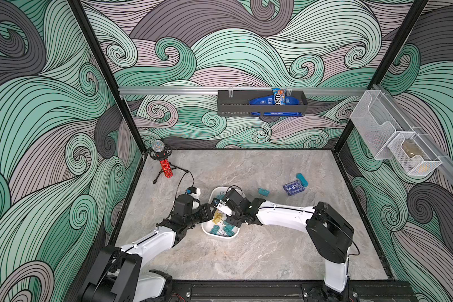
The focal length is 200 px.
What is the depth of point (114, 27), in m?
0.786
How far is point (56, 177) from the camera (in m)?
0.656
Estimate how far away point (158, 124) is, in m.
1.144
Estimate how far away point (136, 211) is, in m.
0.973
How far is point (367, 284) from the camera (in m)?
0.778
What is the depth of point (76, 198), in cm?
74.0
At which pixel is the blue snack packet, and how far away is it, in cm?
(279, 94), 92.1 cm
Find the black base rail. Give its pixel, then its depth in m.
(365, 298), 0.747 m
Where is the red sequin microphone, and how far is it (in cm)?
(160, 151), 87.6 cm
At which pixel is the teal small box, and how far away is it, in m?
(304, 182), 1.066 m
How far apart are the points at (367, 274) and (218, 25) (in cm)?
113.4
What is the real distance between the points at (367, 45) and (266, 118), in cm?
51.9
